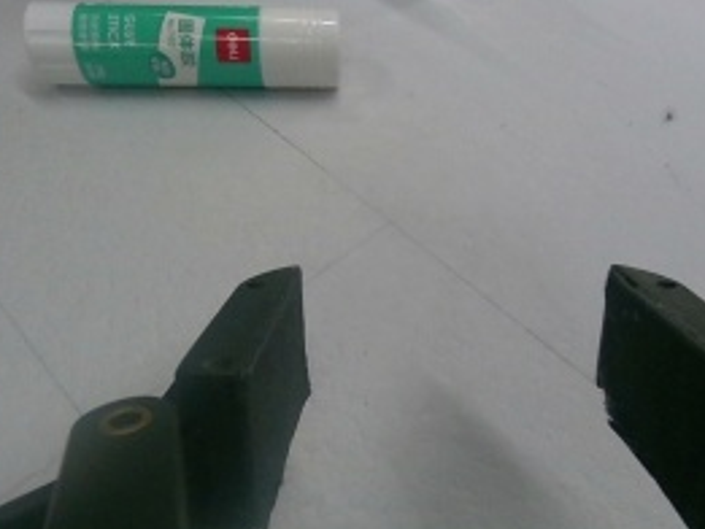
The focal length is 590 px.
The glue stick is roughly 2.4 cm across.
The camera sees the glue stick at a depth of 18.0 cm.
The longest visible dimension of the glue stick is 9.4 cm.
